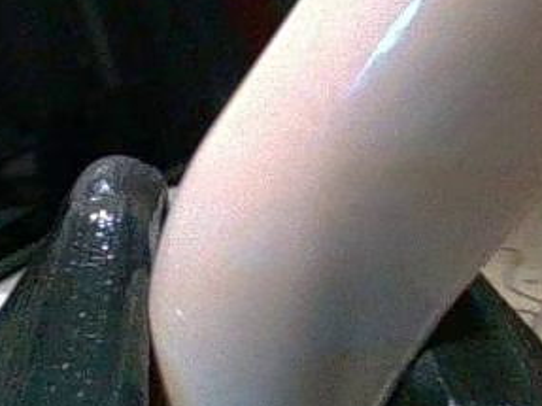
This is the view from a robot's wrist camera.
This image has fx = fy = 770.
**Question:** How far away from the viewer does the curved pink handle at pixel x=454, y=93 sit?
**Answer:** About 5.8 cm.

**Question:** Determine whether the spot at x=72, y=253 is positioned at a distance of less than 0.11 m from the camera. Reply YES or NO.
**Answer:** YES.

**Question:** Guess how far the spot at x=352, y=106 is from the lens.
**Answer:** About 5.8 cm.

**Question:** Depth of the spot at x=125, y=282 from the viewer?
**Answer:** About 6.3 cm.

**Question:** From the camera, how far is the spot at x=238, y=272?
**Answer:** About 6.2 cm.

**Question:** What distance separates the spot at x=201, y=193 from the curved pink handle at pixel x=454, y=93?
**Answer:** About 2.2 cm.

